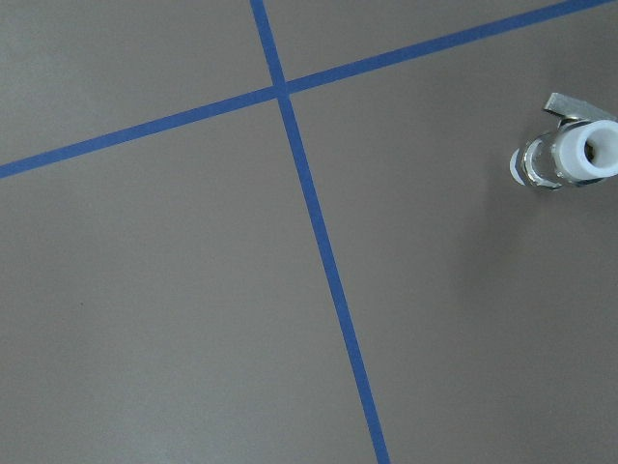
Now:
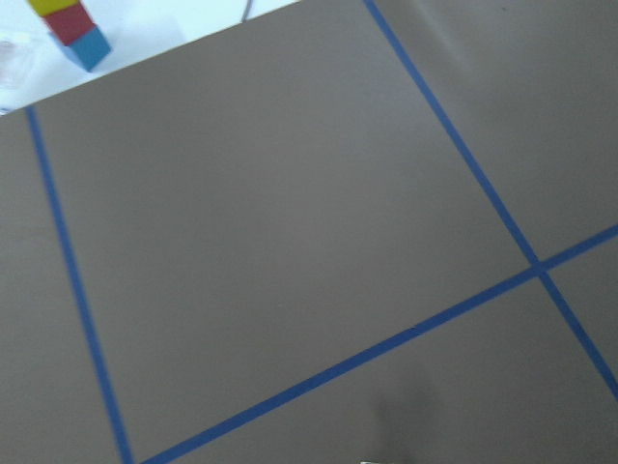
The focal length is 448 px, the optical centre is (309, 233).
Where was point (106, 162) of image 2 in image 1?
out of view
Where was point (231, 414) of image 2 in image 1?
[397, 48]
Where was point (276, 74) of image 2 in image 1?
out of view
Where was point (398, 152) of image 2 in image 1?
out of view
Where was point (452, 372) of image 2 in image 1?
out of view
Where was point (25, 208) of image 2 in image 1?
out of view
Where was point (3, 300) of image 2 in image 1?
out of view
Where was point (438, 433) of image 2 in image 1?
[614, 109]
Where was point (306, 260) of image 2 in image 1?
out of view
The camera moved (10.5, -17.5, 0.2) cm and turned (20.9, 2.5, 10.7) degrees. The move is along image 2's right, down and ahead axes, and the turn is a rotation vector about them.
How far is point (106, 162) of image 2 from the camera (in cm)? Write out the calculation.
In image 1: out of view, so can't triangulate
Depth ≈ 45.9 cm
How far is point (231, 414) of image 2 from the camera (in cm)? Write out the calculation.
In image 1: (397, 48)
Lens distortion: small
Corrected for the turn = (397, 48) rotated by (-20.9, -2.5, -10.7) degrees = (352, 211)
Disparity in y = 211 - 414 = -203 px
Pixels from centre = 211 - 233 = -22 px
Depth = (focal length · move down - pixels from centre · move ahead) / disparity = (448 · (-17.5) - (-22) · 0.2) / (-203) = (-7840 - (-4.4)) / (-203) = -7835.6 / (-203) = 38.6 cm
